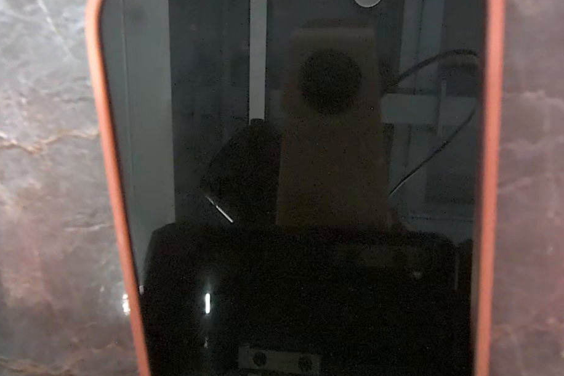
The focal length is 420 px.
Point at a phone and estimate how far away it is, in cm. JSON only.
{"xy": [296, 52], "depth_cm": 7.6}
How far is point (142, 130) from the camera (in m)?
0.081
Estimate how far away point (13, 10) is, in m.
0.087
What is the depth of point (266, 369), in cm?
9.0
